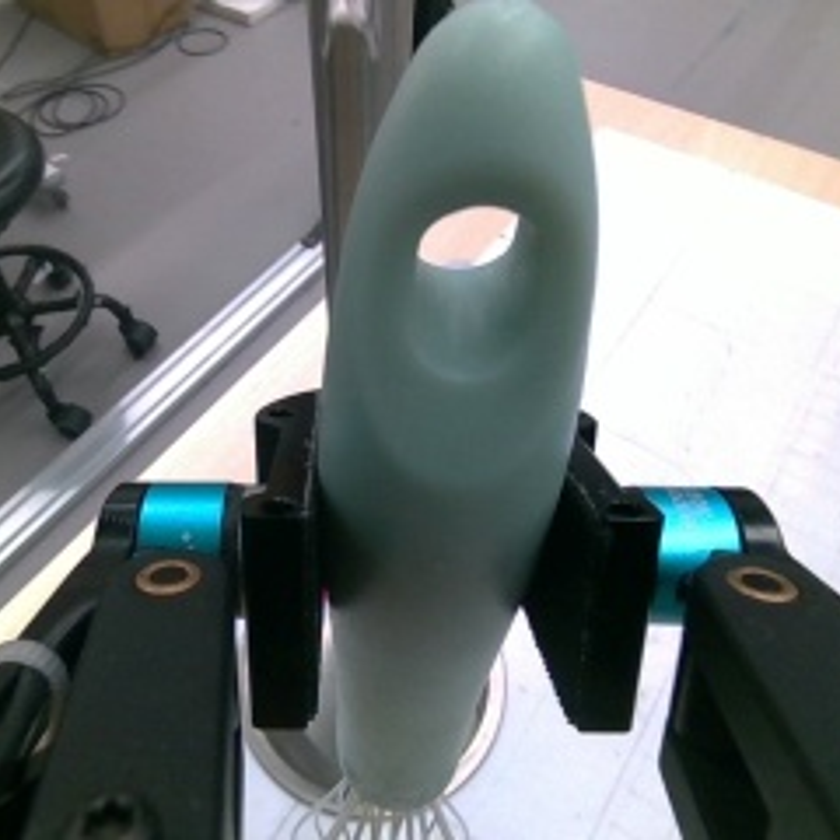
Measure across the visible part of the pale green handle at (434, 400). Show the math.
Physical span ≈ 2.8 cm
Edges: (322, 387), (576, 418)
Span in pixels = √((576 - 322)² + (418 - 387)²) = 256 px
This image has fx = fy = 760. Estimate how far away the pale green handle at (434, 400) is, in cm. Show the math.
Distance = focal length · physical span / span in pixels = 760 · 2.8 / 256 = 8.3 cm
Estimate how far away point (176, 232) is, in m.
1.614
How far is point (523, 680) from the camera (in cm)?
41.3
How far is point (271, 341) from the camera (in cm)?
141.4
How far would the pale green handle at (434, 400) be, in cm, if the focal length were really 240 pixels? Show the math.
Distance = focal length · physical span / span in pixels = 240 · 2.8 / 256 = 2.6 cm
